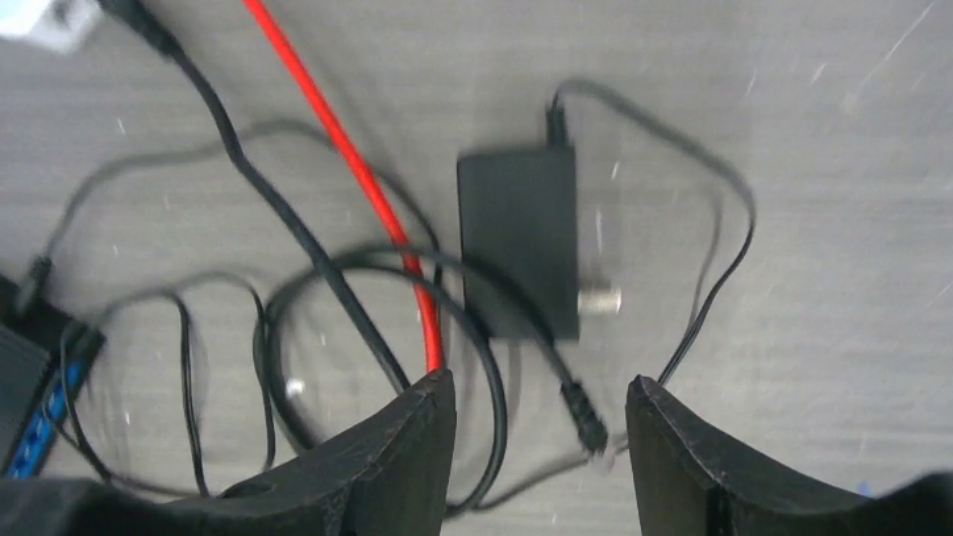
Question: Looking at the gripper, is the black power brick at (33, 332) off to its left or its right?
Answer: Left

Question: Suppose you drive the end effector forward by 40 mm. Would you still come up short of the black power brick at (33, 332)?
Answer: Yes

